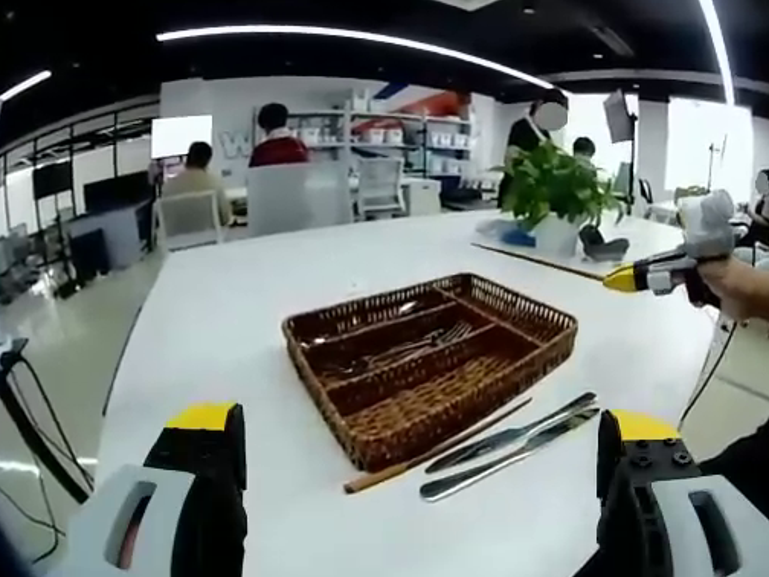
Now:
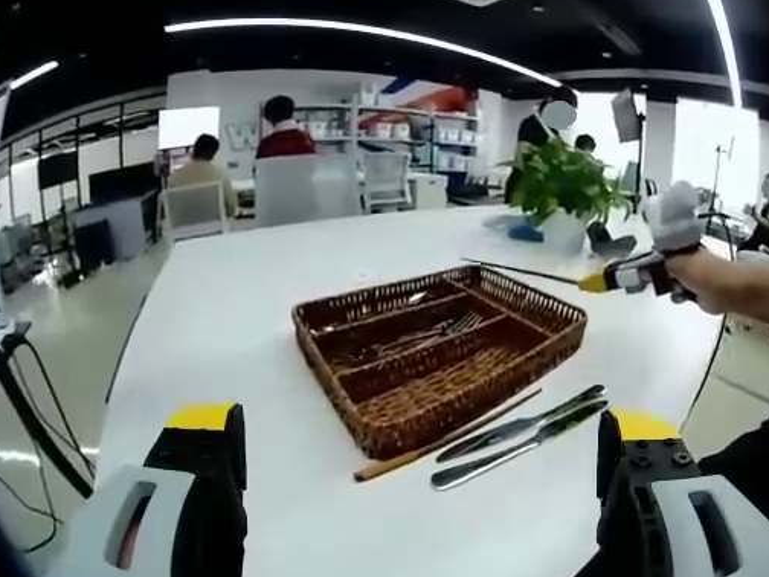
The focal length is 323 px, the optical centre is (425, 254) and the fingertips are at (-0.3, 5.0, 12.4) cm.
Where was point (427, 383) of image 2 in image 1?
[417, 395]
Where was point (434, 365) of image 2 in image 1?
[423, 376]
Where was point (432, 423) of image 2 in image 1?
[421, 435]
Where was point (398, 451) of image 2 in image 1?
[387, 462]
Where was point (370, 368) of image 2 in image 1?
[358, 381]
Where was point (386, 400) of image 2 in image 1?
[376, 412]
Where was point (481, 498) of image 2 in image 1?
[472, 507]
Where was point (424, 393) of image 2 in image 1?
[413, 404]
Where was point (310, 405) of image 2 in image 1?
[301, 417]
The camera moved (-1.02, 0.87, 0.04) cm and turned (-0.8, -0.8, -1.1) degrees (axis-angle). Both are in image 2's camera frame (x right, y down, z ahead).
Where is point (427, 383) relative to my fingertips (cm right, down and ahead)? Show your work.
Match in image 1: (417, 395)
Lens distortion: small
Corrected for the turn = (417, 395) rotated by (0.8, 0.8, 1.1) degrees = (419, 389)
Disparity in x = 419 - 427 = -8 px, too small to triangulate
Estimated depth ≈ 35.0 cm
Right of the camera ≈ 0.3 cm
Down from the camera ≈ 14.8 cm
From the fingertips = (right, down, depth) - fingertips = (0.3, 14.8, 35.0) - (-0.3, 5.0, 12.4) = (0.6, 9.8, 22.6) cm
Between the fingers? no
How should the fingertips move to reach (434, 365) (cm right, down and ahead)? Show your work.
Match in image 1: (423, 376)
Lens distortion: small
Corrected for the turn = (423, 376) rotated by (0.8, 0.8, 1.1) degrees = (425, 371)
Disparity in x = 425 - 434 = -9 px, too small to triangulate
Estimated depth ≈ 36.8 cm
Right of the camera ≈ 1.0 cm
Down from the camera ≈ 13.1 cm
From the fingertips = (right, down, depth) - fingertips = (1.0, 13.1, 36.8) - (-0.3, 5.0, 12.4) = (1.3, 8.1, 24.4) cm
Between the fingers? no
